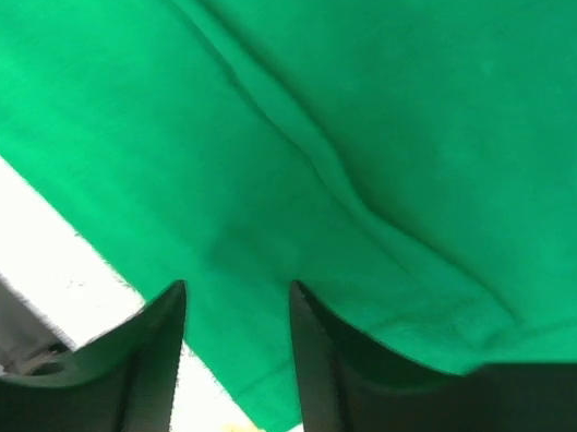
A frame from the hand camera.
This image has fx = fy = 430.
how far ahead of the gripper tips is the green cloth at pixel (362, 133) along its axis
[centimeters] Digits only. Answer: 1.4
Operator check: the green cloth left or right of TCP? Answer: right
